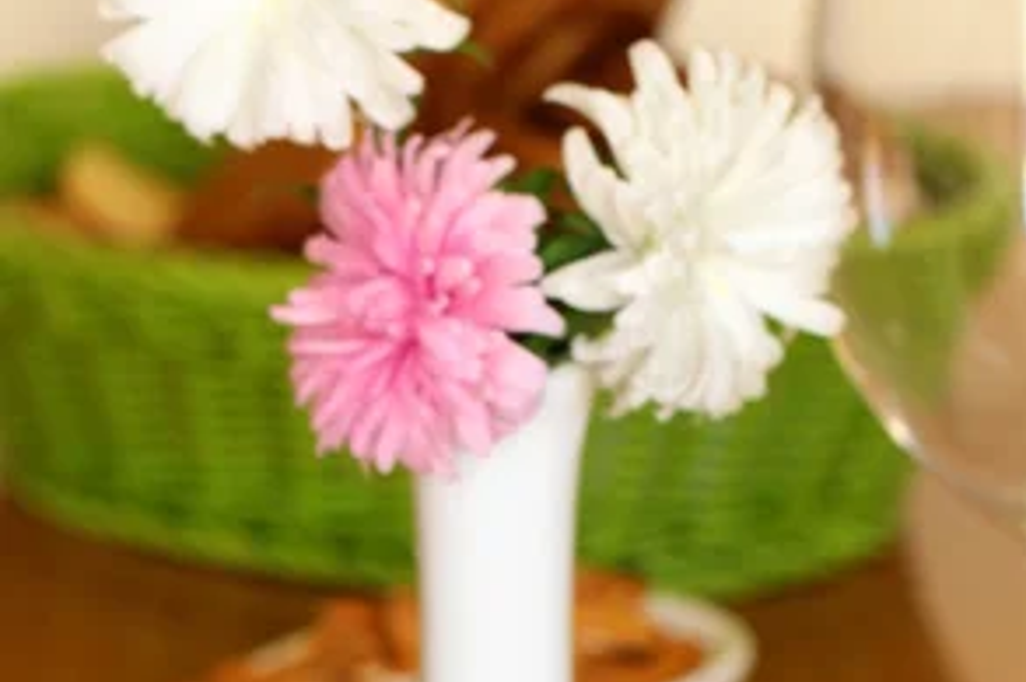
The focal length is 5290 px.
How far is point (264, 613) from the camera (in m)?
1.549
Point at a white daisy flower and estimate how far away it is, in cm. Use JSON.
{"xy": [702, 229], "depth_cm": 97.7}
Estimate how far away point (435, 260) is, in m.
0.968
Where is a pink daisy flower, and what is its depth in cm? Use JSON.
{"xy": [418, 306], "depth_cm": 97.0}
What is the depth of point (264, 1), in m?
0.982
